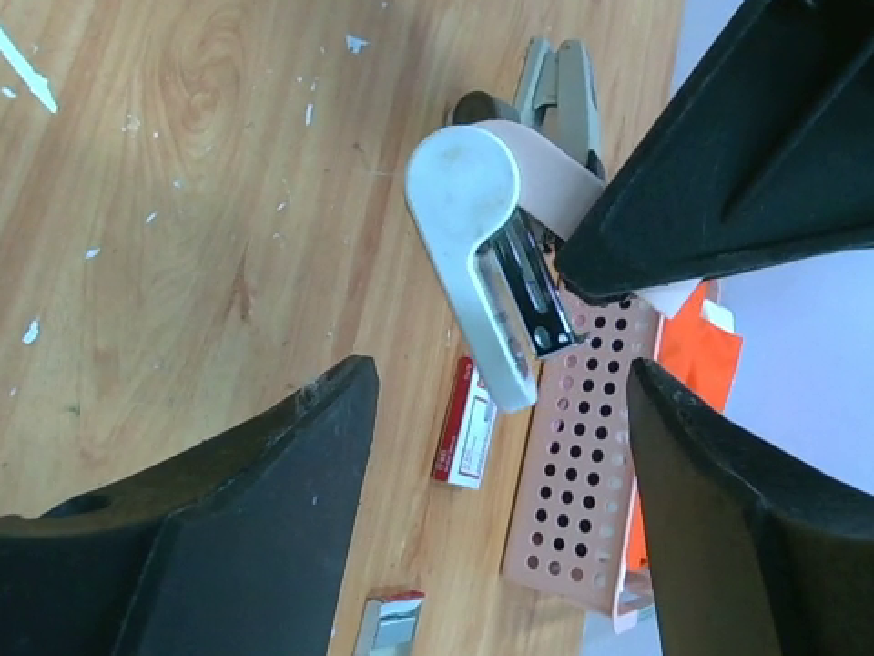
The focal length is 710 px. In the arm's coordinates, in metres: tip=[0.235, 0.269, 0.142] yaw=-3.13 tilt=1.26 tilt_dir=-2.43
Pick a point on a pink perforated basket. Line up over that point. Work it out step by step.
Pink perforated basket: at (578, 481)
Where the gripper would land: (84, 314)
Offset right in the image ~ 0.277 m
Offset up in the image ~ -0.172 m
Image right, in the arm's axes = (cos(yaw), sin(yaw)) = (cos(-3.13), sin(-3.13)) = (-1.000, -0.012)
Image up, in the arm's axes = (-sin(yaw), cos(yaw)) = (0.012, -1.000)
Move = offset right * image right + offset up * image up = 0.277 * (-1.000, -0.012) + (-0.172) * (0.012, -1.000) = (-0.279, 0.169) m
Goal = tip + move = (0.235, 0.269) + (-0.279, 0.169) = (-0.044, 0.438) m
Length of the move = sqrt((-0.279)**2 + 0.169**2) = 0.326 m
Lined up before the move (within 0.02 m)? 0.326 >= 0.02, so no
